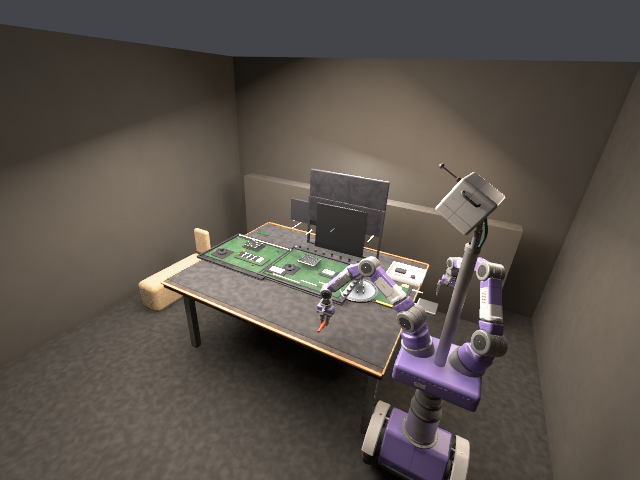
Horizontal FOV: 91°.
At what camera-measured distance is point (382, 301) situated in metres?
2.24

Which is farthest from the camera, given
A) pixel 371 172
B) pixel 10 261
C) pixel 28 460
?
pixel 371 172

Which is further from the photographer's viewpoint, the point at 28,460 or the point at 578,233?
the point at 578,233

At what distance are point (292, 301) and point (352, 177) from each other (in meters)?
1.11

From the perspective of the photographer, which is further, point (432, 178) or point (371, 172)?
point (371, 172)

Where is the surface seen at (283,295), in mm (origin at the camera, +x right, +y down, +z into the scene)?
(-262, 398, 2273)

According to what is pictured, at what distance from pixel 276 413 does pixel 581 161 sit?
3.16 meters

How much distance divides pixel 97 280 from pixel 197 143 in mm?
1767

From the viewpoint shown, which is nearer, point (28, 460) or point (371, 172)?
point (28, 460)

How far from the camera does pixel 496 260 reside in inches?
113.70

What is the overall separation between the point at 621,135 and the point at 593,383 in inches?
69.80

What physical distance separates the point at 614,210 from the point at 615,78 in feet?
3.61

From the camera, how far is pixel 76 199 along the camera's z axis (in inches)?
105.02

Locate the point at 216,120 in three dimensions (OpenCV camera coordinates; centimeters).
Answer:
(-124.3, -143.5, 381.0)

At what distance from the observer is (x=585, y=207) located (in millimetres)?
2631

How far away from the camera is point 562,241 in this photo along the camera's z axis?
2.94 metres

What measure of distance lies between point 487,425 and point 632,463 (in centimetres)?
100.2

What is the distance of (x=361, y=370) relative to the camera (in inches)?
68.88

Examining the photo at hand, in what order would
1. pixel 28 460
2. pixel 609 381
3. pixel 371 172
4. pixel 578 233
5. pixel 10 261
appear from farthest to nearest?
1. pixel 371 172
2. pixel 578 233
3. pixel 10 261
4. pixel 28 460
5. pixel 609 381

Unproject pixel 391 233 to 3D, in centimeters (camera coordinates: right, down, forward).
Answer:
(73.7, -6.7, 326.8)

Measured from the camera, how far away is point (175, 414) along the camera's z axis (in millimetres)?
2197

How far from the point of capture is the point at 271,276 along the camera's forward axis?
2.46 m

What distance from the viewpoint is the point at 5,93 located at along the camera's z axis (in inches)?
83.91
